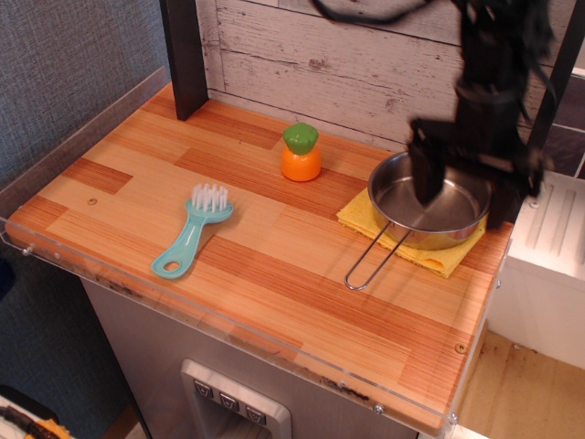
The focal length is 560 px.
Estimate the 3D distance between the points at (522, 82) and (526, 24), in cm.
6.3
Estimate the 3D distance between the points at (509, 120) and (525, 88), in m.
0.023
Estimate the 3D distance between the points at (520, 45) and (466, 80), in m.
0.037
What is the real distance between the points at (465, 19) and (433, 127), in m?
0.083
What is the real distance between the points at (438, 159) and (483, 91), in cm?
7.5
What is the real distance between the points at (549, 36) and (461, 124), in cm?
7.3
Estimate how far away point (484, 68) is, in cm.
33.8
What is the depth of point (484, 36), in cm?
32.7
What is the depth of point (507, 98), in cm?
34.1
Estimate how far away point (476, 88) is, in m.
0.349
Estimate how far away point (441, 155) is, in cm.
40.6
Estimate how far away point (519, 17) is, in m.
0.342
